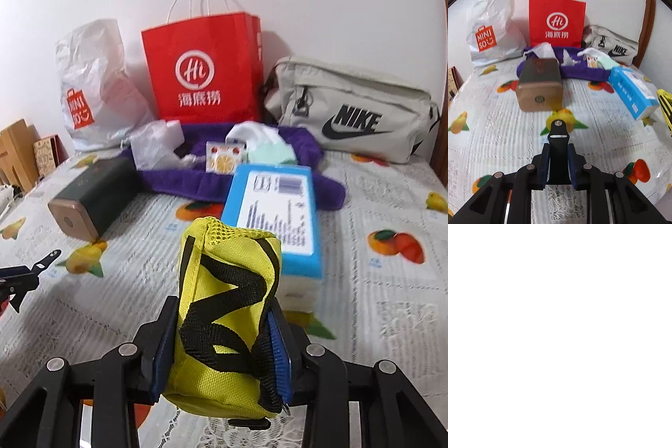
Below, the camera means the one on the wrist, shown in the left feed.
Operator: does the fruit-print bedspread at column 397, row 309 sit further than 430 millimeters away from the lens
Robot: no
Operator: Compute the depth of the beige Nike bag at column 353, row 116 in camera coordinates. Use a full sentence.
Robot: The distance between the lens and the beige Nike bag at column 353, row 116 is 382 millimeters.
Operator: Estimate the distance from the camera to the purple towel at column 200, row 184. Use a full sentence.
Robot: The camera is separated from the purple towel at column 200, row 184 by 326 millimeters.
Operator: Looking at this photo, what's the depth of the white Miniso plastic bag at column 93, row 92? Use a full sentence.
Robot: Relative to the camera, the white Miniso plastic bag at column 93, row 92 sits at a depth of 426 millimeters.
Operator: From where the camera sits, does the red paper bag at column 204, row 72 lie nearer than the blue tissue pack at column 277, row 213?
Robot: no
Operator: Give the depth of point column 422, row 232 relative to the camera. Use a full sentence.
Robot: Measured from the camera, point column 422, row 232 is 258 millimeters away.
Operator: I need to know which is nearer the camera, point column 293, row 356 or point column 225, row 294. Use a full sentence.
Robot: Of point column 293, row 356 and point column 225, row 294, the shallower in depth is point column 293, row 356.
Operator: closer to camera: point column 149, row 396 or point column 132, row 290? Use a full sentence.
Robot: Looking at point column 149, row 396 and point column 132, row 290, what sits nearer the lens is point column 149, row 396.
